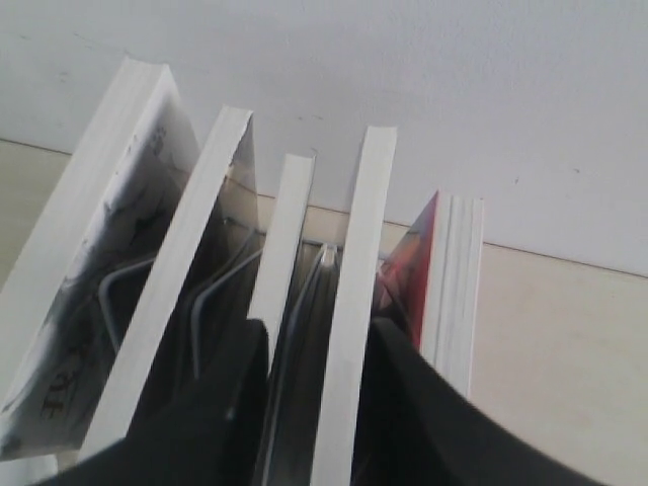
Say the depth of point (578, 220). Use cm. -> Around 33.3 cm.
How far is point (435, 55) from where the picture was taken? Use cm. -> 22.9 cm or so.
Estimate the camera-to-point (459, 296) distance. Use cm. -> Around 16.2 cm.
